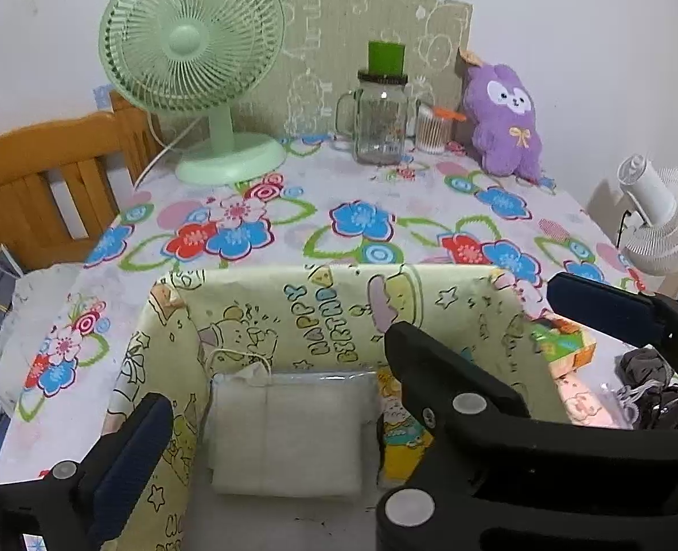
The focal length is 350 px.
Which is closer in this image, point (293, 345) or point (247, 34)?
point (293, 345)

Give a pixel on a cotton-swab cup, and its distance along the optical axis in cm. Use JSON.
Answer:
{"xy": [435, 127], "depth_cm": 54.1}

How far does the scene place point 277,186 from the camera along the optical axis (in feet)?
1.499

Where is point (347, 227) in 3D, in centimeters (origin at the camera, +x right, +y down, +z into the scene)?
(1.0, -5.3, 38.8)

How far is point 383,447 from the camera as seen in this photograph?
0.598 ft

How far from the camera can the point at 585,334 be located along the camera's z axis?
0.788 feet

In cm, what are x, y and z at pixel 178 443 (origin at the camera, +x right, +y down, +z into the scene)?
(-8.3, 8.8, 15.6)

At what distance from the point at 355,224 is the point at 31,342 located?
44.8 cm

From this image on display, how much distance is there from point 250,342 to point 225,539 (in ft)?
0.396

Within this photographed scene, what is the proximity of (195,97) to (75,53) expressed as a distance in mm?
372

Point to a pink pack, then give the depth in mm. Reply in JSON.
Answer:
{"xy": [587, 402], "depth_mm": 205}

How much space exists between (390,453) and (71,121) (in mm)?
726

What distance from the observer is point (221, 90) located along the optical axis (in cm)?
35.8

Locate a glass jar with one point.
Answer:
(381, 121)

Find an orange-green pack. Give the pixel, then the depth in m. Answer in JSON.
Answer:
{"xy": [564, 350], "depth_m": 0.226}

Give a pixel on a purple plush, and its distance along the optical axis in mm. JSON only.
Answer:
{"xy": [507, 121], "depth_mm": 496}

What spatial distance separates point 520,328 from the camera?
162 millimetres

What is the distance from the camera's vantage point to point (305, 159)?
0.528 m

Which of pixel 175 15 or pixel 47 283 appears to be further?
pixel 47 283

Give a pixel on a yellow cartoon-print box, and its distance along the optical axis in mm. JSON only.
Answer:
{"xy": [283, 310], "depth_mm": 191}

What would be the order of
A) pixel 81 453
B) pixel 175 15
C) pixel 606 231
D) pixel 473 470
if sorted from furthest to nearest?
pixel 606 231 > pixel 175 15 > pixel 81 453 > pixel 473 470

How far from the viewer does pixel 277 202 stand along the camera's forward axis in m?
0.427

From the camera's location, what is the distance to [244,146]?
51.2 cm
